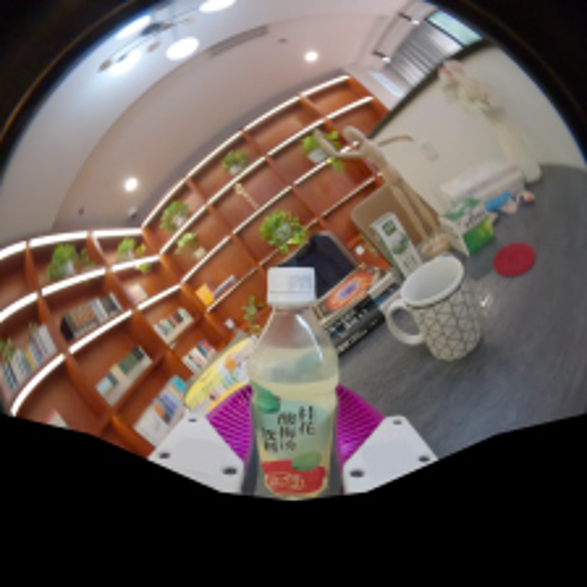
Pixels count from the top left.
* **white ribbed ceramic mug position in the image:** 438,310
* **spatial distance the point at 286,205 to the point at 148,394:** 2.2 metres.
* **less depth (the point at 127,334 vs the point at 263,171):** The point at 127,334.
